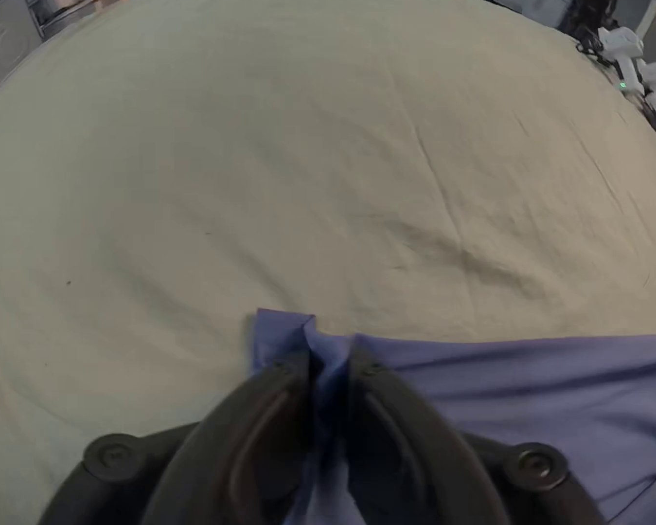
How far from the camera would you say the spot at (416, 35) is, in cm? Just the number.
22.0
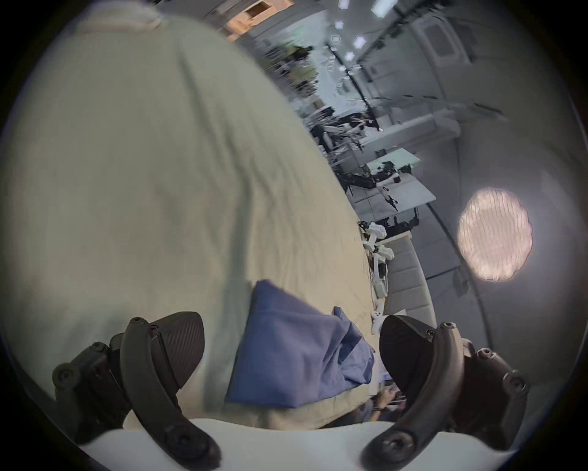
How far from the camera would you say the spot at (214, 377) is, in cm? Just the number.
10.0
